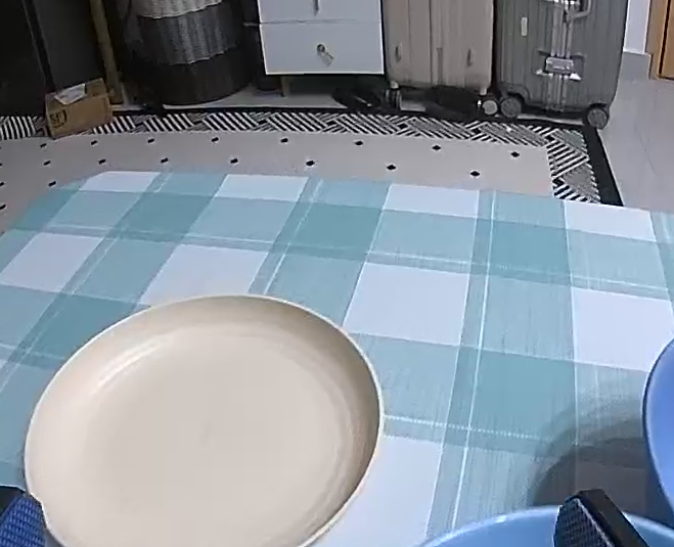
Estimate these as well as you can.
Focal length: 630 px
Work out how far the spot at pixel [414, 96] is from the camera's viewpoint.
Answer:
189.9 centimetres.
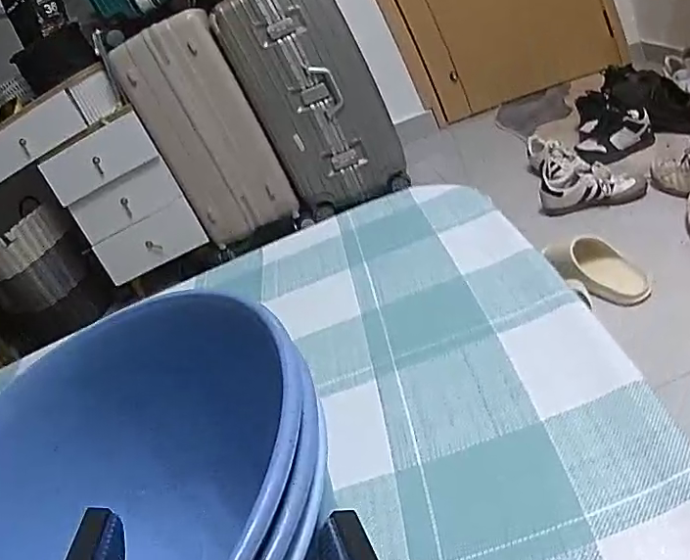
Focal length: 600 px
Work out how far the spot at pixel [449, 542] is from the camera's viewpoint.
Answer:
24.7 centimetres.
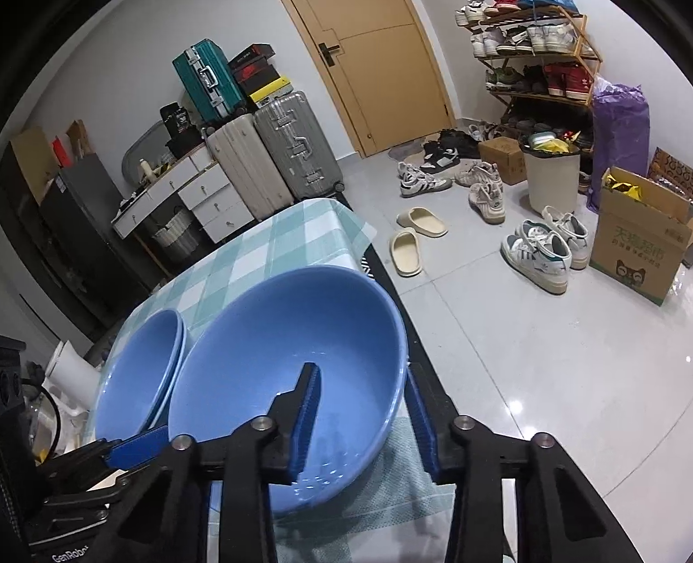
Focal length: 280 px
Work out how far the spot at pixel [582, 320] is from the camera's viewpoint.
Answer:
58.9 centimetres.
